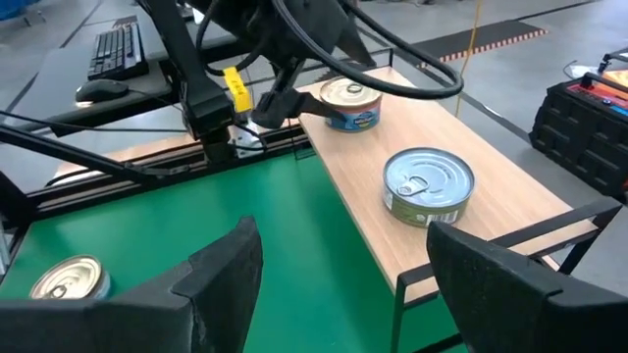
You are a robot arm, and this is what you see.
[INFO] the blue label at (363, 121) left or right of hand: right
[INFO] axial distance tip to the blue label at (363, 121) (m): 0.33
